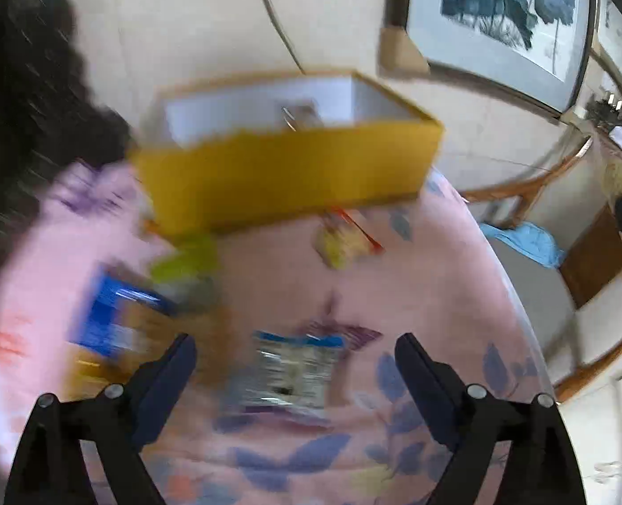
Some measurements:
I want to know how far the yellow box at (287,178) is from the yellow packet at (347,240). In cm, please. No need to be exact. Approx. 8 cm
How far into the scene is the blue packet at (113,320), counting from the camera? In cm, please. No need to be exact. Approx. 18 cm
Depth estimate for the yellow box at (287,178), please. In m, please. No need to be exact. Approx. 0.25 m
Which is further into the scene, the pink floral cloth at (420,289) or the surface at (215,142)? The pink floral cloth at (420,289)
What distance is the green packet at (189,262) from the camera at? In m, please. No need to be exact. Approx. 0.25 m
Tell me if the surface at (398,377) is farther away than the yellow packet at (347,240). Nope
